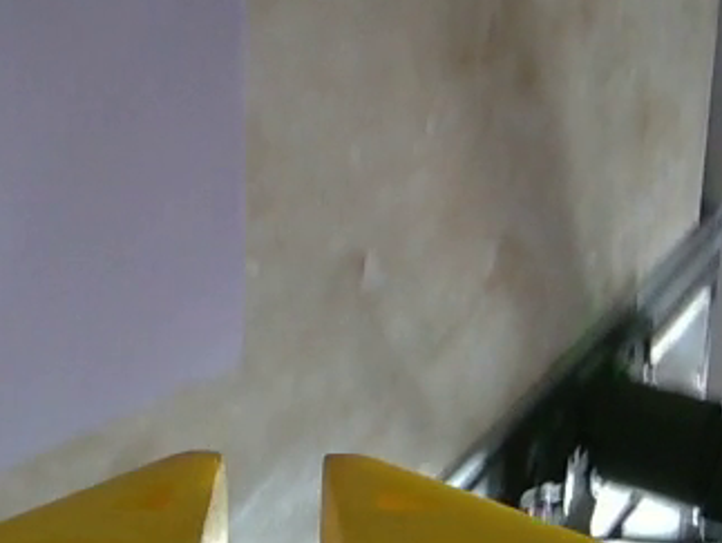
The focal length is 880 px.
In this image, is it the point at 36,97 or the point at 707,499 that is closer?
the point at 36,97

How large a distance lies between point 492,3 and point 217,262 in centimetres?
16.8

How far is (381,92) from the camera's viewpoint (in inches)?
10.92

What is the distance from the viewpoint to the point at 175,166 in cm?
20.6

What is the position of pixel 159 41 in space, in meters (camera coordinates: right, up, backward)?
(-0.046, 0.052, -0.193)

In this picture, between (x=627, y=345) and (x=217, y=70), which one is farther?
(x=627, y=345)

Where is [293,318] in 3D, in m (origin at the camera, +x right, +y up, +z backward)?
(-0.020, -0.013, -0.261)

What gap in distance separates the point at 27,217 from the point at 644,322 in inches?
19.08

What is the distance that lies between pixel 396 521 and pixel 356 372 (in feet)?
0.716

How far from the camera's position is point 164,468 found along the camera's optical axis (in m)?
0.088

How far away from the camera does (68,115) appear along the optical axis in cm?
17.6

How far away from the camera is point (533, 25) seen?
36.8 cm

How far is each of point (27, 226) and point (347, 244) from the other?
0.122 meters

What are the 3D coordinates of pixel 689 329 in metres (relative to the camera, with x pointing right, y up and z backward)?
(0.252, -0.043, -0.716)

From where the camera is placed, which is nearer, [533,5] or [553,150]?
[533,5]

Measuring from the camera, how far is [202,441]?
0.774 ft

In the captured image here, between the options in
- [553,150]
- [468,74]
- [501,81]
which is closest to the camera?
[468,74]

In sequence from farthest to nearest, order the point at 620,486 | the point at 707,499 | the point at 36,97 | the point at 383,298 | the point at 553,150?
the point at 620,486, the point at 707,499, the point at 553,150, the point at 383,298, the point at 36,97

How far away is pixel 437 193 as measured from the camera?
0.322 meters

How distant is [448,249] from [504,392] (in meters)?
0.103

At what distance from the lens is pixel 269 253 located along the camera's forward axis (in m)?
0.244

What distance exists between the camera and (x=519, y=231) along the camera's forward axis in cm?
39.3
